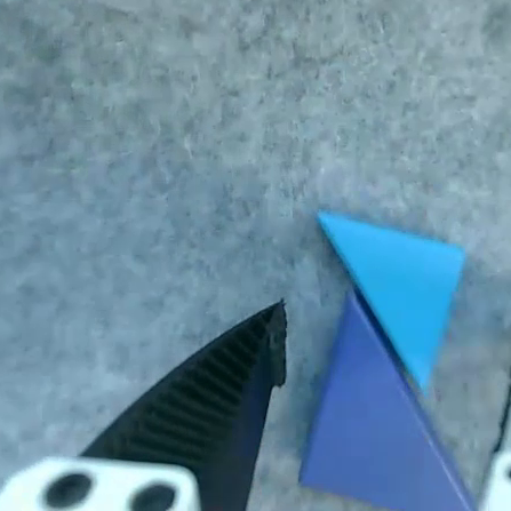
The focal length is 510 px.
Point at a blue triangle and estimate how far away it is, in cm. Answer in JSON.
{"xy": [407, 273], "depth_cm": 10.8}
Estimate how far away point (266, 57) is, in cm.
11.2
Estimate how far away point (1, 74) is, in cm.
11.7
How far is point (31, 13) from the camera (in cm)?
11.5
